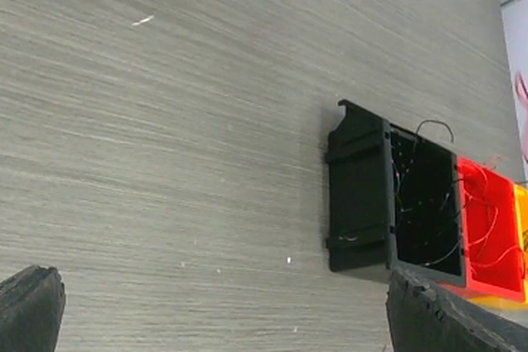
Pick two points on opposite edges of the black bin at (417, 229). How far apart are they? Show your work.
True size ≈ 13.1 cm
Opposite edges: (329, 193), (457, 193)
Size in the image = 457 − 329 = 128 px
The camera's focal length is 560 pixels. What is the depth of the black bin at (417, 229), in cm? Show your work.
Depth = focal length × true size / size in the image = 560 × 13.1 / 128 = 57.3 cm
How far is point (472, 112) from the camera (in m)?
0.79
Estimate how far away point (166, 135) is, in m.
0.45
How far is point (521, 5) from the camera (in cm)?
95.5
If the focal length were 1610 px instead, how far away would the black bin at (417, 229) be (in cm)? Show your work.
Depth = focal length × true size / size in the image = 1610 × 13.1 / 128 = 164.8 cm
